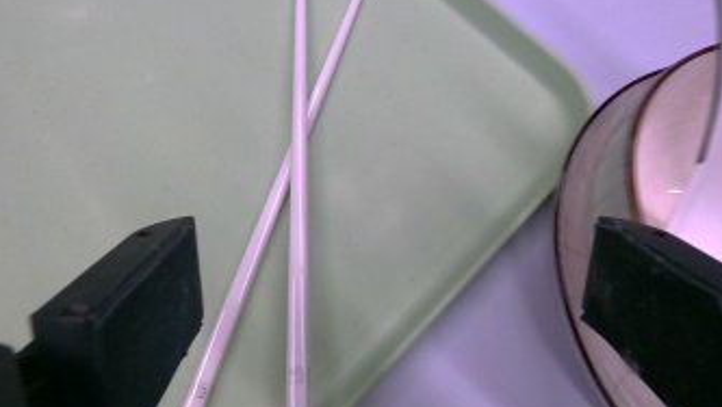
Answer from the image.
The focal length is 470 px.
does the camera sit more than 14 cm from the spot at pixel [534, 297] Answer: yep
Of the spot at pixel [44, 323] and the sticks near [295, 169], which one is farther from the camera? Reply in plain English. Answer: Of the sticks near [295, 169] and the spot at pixel [44, 323], the more remote from the camera is the sticks near [295, 169].
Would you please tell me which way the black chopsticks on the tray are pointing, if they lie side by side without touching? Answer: They're pale pink, and they cross each other.
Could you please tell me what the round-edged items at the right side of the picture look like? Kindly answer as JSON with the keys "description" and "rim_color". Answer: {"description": "pale, rounded dishes", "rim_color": "dark brown"}
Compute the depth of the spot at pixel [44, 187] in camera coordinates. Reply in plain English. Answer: Looking through the camera, the spot at pixel [44, 187] is about 17.9 cm away.
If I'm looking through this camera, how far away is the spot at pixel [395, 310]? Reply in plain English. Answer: From the lens, the spot at pixel [395, 310] is about 17.6 cm away.
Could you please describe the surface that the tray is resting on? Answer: The tray is resting on a smooth, pale purple surface.
